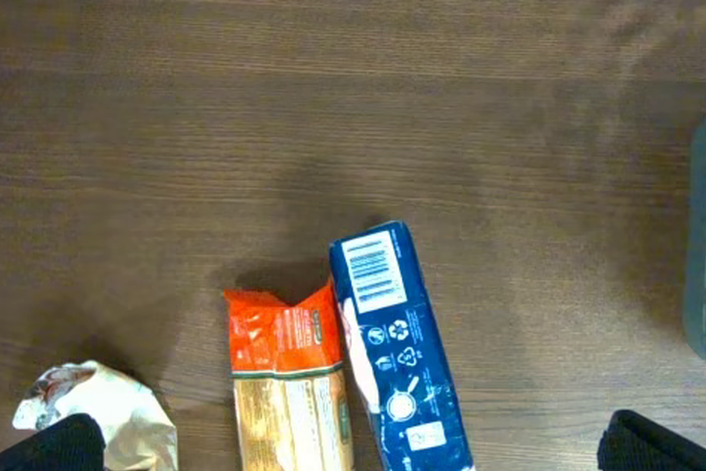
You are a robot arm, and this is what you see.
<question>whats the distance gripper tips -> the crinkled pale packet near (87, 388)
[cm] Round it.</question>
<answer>I'd put it at 31 centimetres.</answer>
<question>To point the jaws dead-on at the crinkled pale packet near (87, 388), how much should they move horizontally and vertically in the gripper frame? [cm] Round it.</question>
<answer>You'd move 19 centimetres left and 15 centimetres down.</answer>
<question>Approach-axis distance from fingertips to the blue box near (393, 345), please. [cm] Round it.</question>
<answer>17 centimetres or so.</answer>
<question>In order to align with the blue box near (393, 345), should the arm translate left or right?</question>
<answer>Right, no doubt.</answer>
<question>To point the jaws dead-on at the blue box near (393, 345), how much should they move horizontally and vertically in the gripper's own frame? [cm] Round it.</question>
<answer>You'd move 2 centimetres right and 10 centimetres down.</answer>
